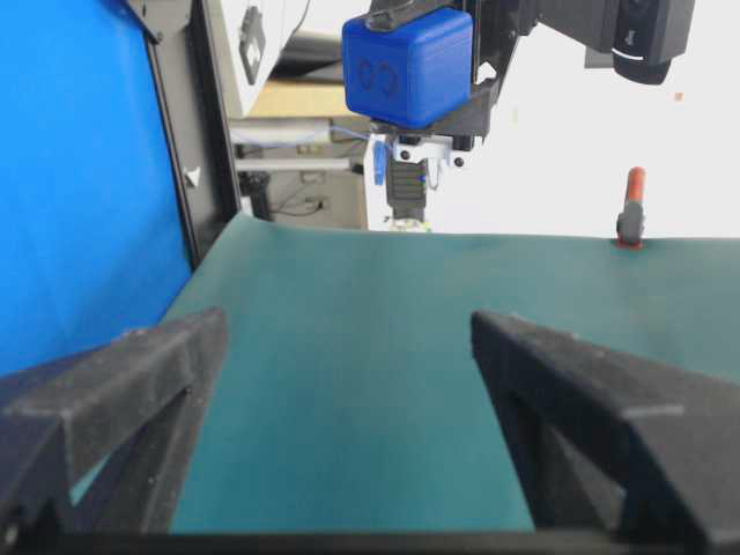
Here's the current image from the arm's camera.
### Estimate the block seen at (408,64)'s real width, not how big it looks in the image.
5.6 centimeters

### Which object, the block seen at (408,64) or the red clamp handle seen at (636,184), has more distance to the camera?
the red clamp handle

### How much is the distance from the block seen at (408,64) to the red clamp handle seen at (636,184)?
75.0 centimeters

